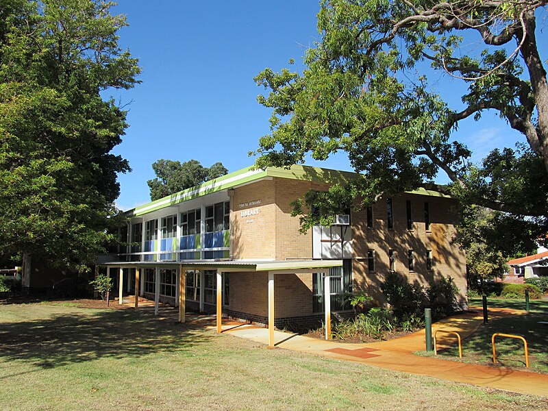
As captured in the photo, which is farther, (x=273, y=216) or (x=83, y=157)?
(x=83, y=157)

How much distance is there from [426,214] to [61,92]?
18.4m

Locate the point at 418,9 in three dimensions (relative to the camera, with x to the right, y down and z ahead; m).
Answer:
(3.82, -5.16, 11.40)

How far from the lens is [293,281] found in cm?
1703

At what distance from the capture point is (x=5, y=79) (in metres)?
16.0

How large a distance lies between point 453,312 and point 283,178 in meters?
12.4

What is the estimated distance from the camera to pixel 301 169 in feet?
58.4

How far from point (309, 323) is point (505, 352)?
7151 mm

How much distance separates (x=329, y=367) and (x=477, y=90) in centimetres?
849

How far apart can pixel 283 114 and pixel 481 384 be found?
12.1m

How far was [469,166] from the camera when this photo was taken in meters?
15.3

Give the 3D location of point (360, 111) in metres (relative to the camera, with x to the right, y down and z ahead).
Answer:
(2.73, -2.94, 13.59)

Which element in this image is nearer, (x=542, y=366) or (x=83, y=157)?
(x=542, y=366)

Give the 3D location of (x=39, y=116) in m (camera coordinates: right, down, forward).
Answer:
(-8.23, -3.11, 15.15)

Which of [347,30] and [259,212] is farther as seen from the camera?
[259,212]

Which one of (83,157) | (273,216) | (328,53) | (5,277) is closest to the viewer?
(328,53)

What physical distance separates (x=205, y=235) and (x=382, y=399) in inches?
613

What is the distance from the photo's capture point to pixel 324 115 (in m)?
13.0

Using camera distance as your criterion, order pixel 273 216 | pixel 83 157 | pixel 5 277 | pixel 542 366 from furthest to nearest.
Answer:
pixel 5 277 → pixel 83 157 → pixel 273 216 → pixel 542 366

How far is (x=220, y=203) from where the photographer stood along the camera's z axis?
2161 centimetres

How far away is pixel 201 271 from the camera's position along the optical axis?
2248 cm

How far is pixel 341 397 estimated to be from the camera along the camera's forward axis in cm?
708

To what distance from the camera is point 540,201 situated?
11352 millimetres
